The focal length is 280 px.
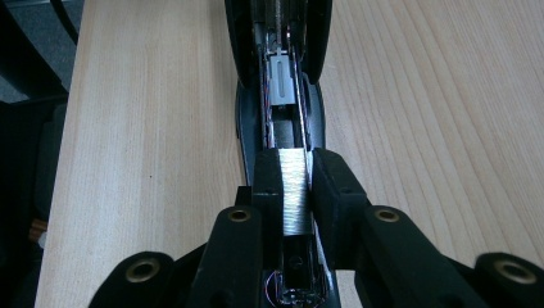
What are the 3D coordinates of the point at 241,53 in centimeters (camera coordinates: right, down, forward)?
(-1.5, -5.2, 14.5)

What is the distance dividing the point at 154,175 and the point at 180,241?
0.043m

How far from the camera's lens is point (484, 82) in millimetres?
185

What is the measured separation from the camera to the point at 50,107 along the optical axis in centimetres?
29.4

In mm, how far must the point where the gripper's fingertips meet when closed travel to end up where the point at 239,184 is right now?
59

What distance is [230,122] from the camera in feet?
0.586

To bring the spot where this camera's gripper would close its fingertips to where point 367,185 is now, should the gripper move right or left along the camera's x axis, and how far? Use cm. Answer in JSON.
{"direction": "right", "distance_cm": 4.7}

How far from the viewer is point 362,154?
169 mm

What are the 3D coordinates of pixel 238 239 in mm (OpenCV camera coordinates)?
(-7, 19, 61)

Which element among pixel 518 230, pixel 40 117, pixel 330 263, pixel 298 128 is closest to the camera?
pixel 330 263

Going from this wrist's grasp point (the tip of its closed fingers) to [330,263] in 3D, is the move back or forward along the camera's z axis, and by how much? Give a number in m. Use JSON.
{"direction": "back", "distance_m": 0.034}

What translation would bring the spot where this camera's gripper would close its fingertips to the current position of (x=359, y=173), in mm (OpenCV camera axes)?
(44, 5, 53)

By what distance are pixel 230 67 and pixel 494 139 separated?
176 millimetres

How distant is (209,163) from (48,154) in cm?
18.6

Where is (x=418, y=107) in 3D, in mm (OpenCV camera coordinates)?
(95, -30, 180)

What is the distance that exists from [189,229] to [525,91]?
230mm

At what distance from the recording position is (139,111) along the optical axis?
183 millimetres

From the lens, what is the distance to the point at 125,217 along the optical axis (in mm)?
158

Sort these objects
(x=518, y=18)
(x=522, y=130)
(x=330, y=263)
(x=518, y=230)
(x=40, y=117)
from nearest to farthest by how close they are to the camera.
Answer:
(x=330, y=263) < (x=518, y=230) < (x=522, y=130) < (x=518, y=18) < (x=40, y=117)

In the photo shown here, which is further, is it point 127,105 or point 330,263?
point 127,105

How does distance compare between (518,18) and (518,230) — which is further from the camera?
(518,18)

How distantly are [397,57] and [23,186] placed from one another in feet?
1.033

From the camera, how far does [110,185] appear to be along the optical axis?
16.5 cm

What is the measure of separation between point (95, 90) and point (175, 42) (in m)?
0.064

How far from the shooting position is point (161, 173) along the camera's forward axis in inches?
6.57

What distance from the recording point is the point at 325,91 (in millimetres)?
186
